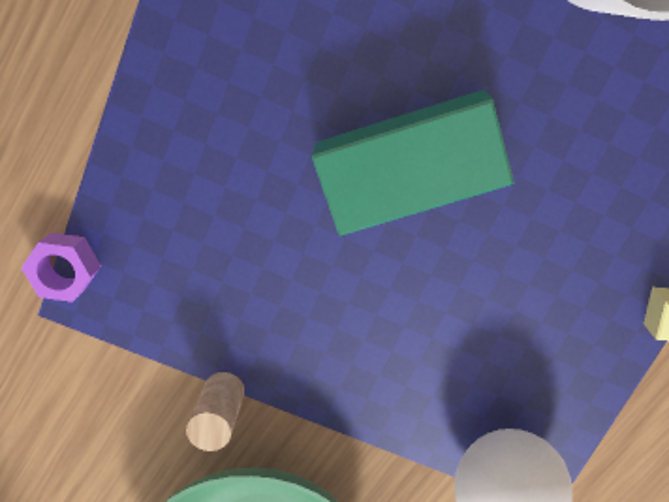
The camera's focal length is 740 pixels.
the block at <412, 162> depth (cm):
36.0
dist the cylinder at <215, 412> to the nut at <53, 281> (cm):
11.6
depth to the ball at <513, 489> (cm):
39.1
